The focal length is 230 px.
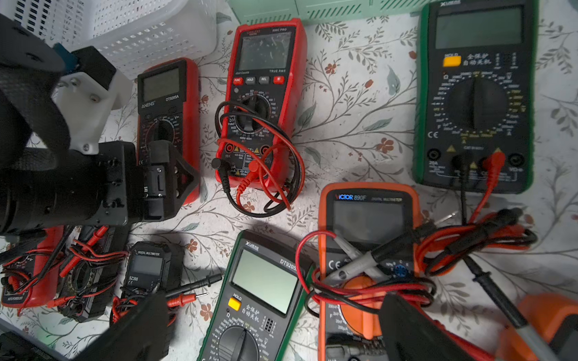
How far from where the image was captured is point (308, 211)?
26.4 cm

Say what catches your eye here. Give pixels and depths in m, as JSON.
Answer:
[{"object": "green-cased multimeter", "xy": [259, 312], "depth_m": 0.232}]

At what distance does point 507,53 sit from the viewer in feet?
0.701

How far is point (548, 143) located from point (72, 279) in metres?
0.545

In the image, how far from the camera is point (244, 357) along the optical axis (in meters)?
0.229

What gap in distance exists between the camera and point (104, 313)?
30.6 centimetres

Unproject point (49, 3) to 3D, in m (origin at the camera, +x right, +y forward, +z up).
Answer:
(-0.415, 0.368, 0.286)

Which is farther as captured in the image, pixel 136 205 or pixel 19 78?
pixel 136 205

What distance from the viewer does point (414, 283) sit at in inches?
7.31

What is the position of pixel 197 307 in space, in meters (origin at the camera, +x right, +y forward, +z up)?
(-0.113, 0.278, -0.145)

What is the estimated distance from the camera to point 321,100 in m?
0.282

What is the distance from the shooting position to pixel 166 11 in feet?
0.746

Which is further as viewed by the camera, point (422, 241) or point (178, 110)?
point (178, 110)

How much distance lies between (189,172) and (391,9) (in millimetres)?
290

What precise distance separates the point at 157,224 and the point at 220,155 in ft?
0.499

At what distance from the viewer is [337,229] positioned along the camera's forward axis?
8.40 inches

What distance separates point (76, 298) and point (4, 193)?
0.203 metres
